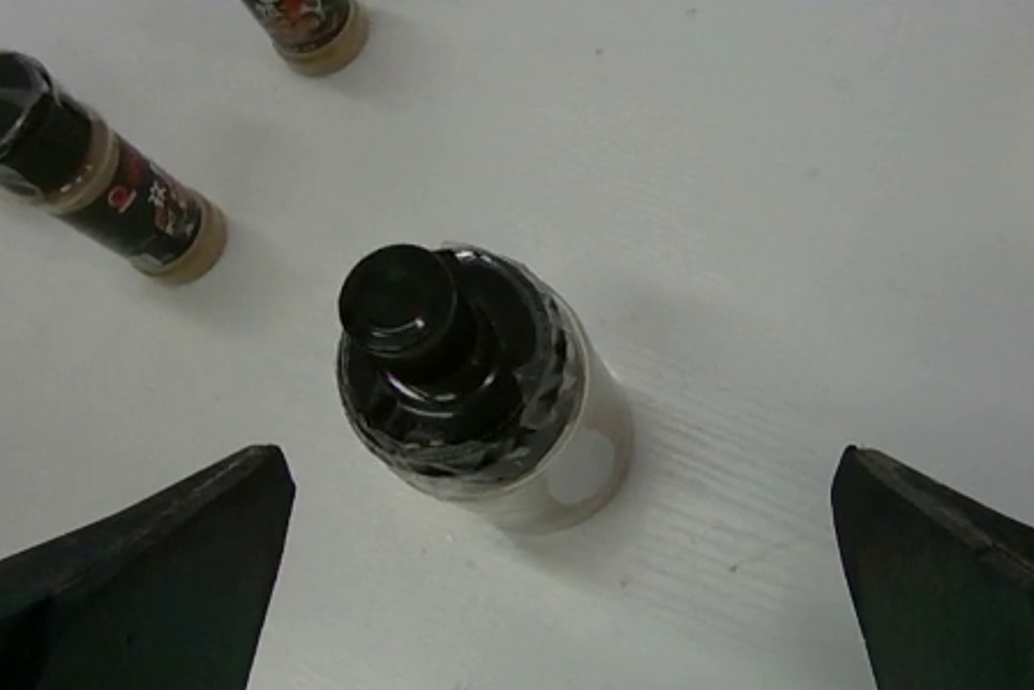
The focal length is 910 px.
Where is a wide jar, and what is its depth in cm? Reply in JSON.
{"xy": [483, 393], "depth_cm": 20.3}
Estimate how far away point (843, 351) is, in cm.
30.7
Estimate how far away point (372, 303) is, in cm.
18.1
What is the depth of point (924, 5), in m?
0.34
